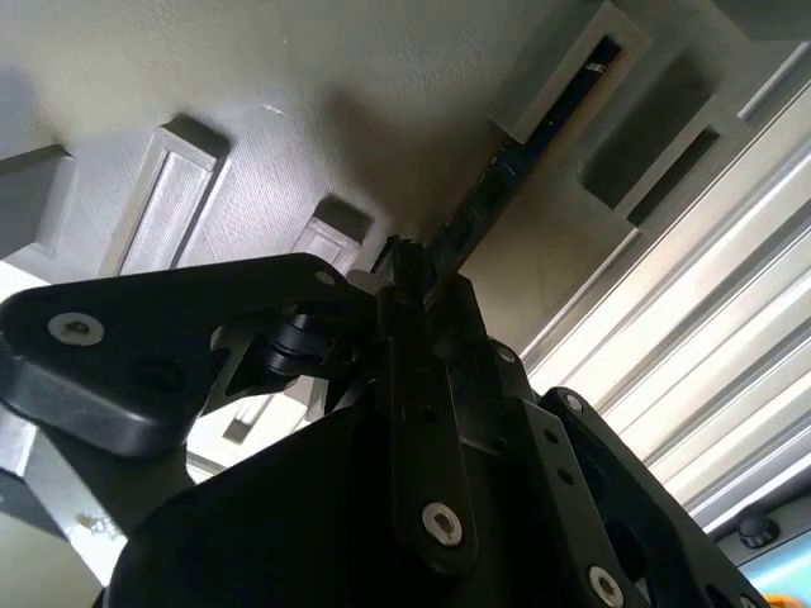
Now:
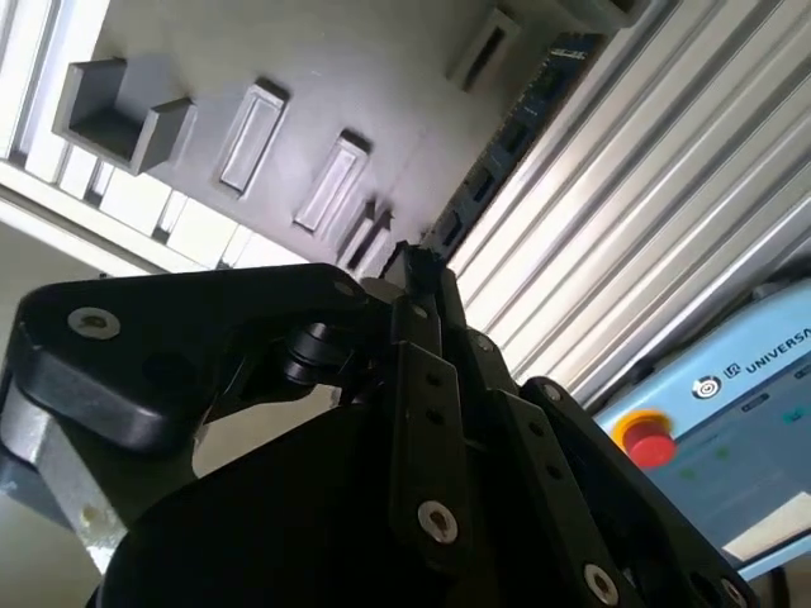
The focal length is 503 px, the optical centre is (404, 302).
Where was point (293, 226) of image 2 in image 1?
hidden
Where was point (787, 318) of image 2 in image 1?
out of view
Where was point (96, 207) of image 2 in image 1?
out of view
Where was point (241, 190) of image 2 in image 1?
hidden
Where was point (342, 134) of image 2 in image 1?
[320, 209]
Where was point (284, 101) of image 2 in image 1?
[218, 157]
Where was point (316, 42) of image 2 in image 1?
[270, 55]
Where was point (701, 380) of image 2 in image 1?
out of view
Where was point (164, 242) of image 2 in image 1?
hidden
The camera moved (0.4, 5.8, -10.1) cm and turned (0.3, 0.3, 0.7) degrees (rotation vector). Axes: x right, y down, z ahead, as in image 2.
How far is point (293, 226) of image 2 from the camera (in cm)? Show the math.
Same point in image 1: hidden, so can't triangulate
Estimated depth ≈ 27.5 cm
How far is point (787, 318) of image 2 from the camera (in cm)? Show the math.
Same point in image 1: out of view, so can't triangulate
Estimated depth ≈ 28.6 cm
